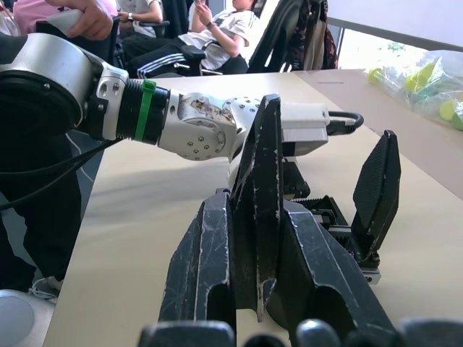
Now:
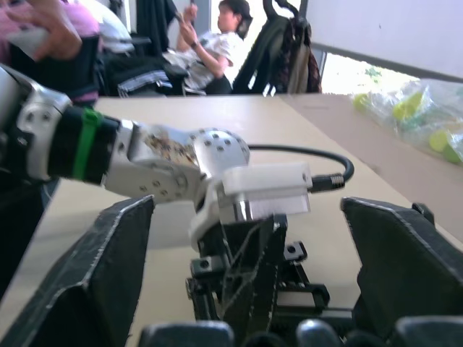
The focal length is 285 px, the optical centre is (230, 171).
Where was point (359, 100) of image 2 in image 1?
[373, 74]
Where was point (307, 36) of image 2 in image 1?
[324, 11]
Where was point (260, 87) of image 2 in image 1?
[276, 65]
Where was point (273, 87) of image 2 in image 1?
[289, 65]
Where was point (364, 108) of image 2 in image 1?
[377, 82]
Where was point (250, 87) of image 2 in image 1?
[266, 66]
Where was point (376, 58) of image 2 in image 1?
[394, 33]
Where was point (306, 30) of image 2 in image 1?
[322, 5]
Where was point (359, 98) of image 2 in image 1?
[373, 72]
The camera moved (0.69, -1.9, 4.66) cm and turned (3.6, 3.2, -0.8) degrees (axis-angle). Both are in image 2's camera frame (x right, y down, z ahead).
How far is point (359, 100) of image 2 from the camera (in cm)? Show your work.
In image 1: (373, 74)
Lens distortion: small
Corrected for the turn = (373, 74) rotated by (-3.6, -3.2, 0.8) degrees = (352, 98)
Parallax in x = 352 - 359 = -7 px, too small to triangulate
Estimated depth ~ 57.6 cm
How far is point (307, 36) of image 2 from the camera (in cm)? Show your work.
In image 1: (324, 11)
Lens distortion: small
Corrected for the turn = (324, 11) rotated by (-3.6, -3.2, 0.8) degrees = (306, 37)
Parallax in x = 306 - 307 = -1 px, too small to triangulate
Estimated depth ~ 84.6 cm
